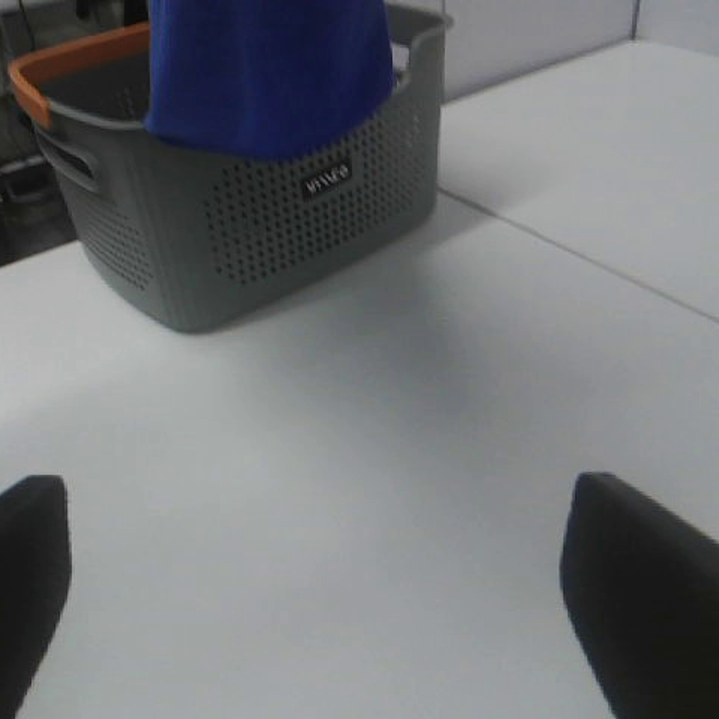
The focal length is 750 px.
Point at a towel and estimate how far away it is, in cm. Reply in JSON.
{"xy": [264, 68], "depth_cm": 44.8}
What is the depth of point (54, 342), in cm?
65.9
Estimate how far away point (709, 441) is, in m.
0.50
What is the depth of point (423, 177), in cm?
71.3
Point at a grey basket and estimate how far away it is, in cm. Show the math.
Pixel: (288, 210)
Edges: (61, 190), (438, 152)
Size in the image = √((438 - 61)² + (190 - 152)²) = 379 px
True size ≈ 34.7 cm
Depth = focal length · true size / size in the image = 750 · 34.7 / 379 = 68.7 cm
